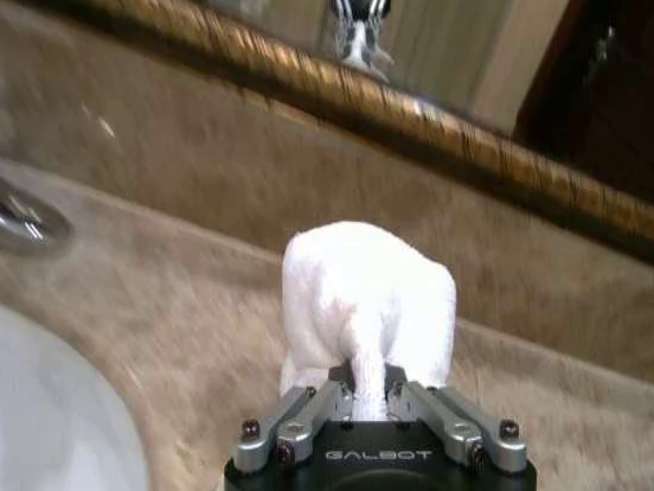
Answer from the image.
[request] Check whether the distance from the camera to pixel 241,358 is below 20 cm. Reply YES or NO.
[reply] NO.
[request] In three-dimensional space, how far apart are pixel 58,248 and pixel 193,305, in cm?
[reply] About 12.5 cm.
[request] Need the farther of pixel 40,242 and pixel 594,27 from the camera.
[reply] Pixel 594,27.
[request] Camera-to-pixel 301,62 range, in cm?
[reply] About 33.7 cm.
